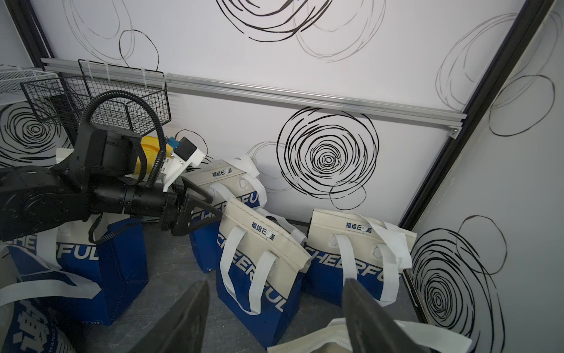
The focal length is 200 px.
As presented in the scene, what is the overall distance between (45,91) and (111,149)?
51.0 cm

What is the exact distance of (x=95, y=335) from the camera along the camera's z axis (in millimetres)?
415

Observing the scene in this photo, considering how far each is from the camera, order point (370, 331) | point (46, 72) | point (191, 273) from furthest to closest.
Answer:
point (46, 72) > point (191, 273) > point (370, 331)

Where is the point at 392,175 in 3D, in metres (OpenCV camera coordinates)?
(0.375, 0.000, 0.634)

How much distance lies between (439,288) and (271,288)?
49.8 cm

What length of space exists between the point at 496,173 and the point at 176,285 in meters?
0.794

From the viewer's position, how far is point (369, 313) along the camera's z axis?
0.071m

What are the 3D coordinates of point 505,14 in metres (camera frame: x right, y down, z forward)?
(0.478, -0.313, 0.411)

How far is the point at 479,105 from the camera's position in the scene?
1.541ft

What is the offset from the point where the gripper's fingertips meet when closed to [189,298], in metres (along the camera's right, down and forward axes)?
(-0.035, -0.005, -0.017)

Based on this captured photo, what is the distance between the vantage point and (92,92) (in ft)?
1.995

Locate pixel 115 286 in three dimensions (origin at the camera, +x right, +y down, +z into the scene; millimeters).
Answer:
(-329, 212, 403)

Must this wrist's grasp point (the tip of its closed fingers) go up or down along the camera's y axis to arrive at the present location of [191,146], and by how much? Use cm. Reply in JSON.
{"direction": "up", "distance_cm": 9.9}

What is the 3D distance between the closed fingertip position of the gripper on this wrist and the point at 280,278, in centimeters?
26.3

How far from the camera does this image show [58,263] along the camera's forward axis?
1.094ft

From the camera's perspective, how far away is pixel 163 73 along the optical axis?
1.780 ft

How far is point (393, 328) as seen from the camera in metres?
0.063

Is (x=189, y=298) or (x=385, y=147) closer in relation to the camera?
(x=189, y=298)

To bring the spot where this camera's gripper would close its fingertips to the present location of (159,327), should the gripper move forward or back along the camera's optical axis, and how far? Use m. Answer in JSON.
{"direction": "back", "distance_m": 0.030}

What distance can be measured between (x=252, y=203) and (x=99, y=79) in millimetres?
570

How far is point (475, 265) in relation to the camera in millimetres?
446

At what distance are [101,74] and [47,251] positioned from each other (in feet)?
1.578

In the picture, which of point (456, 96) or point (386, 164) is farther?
point (386, 164)

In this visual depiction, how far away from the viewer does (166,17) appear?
0.515 meters

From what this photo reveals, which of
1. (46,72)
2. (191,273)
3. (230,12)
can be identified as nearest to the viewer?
(230,12)

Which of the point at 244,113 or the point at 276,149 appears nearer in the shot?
the point at 244,113

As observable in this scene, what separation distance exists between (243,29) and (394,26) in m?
0.358
